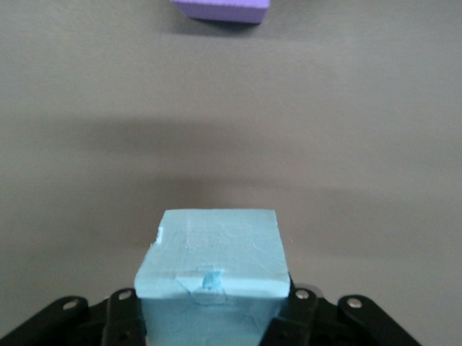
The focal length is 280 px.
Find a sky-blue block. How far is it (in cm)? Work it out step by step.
Position in the image: (212, 280)
Endpoints: (136, 277), (289, 277)
Apparent size = 289 − 136 = 153 px
Physical size ≈ 6.2 cm
Distance from the camera = focal length × physical size ÷ apparent size = 280 × 6.2 ÷ 153 = 11.3 cm
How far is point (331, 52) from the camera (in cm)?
23.5
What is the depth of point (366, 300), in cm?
10.5
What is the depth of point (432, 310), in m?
0.326
